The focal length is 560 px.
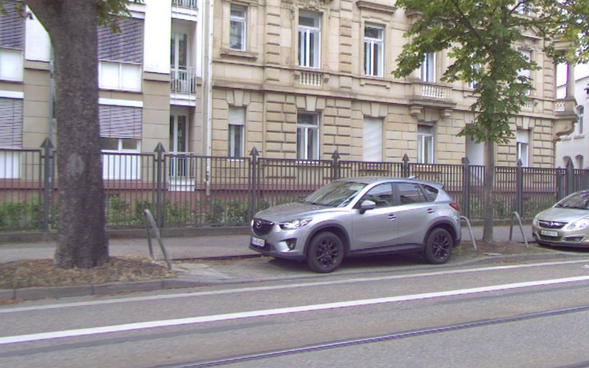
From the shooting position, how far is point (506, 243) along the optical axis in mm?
12792

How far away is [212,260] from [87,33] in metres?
4.65

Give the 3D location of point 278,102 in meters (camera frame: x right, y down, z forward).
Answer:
(-0.65, -3.02, 21.53)

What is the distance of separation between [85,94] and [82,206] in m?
1.63

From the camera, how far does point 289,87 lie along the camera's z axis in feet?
70.7

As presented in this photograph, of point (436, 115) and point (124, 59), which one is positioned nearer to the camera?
point (124, 59)

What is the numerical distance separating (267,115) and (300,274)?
40.5 feet

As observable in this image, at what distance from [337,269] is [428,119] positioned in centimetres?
1716

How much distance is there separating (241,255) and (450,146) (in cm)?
1746

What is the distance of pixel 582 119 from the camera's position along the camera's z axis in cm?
4117

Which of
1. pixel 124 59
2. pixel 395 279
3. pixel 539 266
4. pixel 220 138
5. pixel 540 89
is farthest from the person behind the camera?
pixel 540 89

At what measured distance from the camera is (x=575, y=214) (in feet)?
44.9

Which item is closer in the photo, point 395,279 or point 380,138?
point 395,279

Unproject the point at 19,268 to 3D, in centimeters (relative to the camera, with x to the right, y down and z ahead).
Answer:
(-409, 120, 820)

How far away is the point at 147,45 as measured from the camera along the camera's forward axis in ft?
62.6

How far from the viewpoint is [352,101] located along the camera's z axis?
23420 mm

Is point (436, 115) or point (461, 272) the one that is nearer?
point (461, 272)

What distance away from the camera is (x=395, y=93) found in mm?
24551

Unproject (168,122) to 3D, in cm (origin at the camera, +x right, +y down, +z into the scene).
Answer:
(-520, -245, 2278)

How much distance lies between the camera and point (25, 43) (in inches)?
675

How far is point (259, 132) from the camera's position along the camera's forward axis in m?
21.3

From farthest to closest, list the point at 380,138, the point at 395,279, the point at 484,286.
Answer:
1. the point at 380,138
2. the point at 395,279
3. the point at 484,286

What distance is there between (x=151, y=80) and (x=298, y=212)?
11.3m
